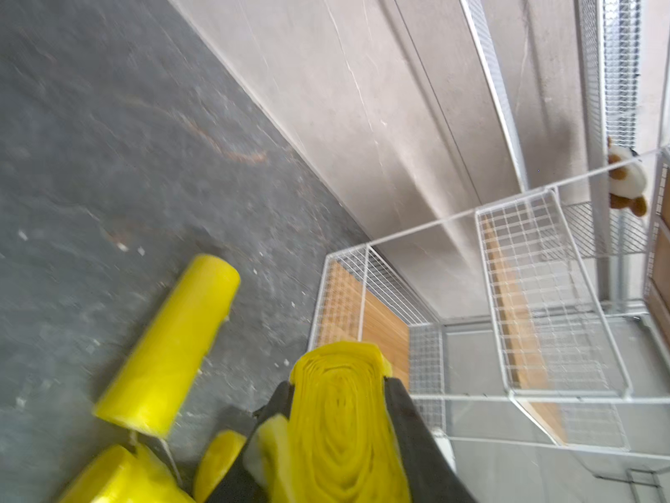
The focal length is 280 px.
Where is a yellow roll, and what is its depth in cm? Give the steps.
Position in the image: (140, 402)
Edges: (146, 331), (202, 359)
Apparent size = √((202 − 146)² + (359 − 331)²) = 63 px
Actual size ≈ 4.7 cm
Depth = focal length × actual size / apparent size = 280 × 4.7 / 63 = 20.9 cm
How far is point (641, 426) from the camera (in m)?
0.595
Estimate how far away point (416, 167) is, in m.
0.503
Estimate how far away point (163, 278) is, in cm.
26.3
